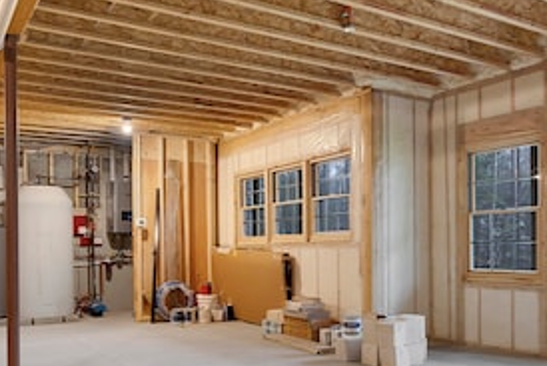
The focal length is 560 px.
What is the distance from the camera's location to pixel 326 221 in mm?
7310

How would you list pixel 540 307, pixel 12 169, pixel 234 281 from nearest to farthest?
pixel 12 169, pixel 540 307, pixel 234 281

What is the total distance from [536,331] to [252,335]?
342 centimetres

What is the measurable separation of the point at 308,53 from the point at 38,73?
2.89 metres

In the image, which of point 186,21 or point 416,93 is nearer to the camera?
point 186,21

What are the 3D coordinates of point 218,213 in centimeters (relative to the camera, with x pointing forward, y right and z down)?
(968, -93, 56)

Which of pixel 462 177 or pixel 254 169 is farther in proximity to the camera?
pixel 254 169

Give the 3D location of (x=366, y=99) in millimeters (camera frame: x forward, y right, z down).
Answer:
(6578, 1075, -925)

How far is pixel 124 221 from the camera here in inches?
422

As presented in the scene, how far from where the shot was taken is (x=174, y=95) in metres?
7.18

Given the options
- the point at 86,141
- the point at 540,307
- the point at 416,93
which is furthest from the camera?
the point at 86,141

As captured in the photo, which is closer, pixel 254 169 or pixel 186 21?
pixel 186 21

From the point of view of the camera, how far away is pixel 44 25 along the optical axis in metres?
5.00

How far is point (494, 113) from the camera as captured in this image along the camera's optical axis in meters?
6.16

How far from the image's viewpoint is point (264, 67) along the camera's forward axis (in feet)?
19.9

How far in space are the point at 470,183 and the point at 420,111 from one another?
43.8 inches

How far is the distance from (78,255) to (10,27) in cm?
656

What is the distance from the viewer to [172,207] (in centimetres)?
932

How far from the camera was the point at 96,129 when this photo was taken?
29.9 feet

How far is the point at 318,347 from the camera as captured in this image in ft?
19.8

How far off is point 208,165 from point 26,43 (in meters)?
4.69

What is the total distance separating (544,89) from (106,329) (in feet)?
21.1

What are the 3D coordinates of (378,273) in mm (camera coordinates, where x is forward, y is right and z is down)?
(6261, 1197, 1040)
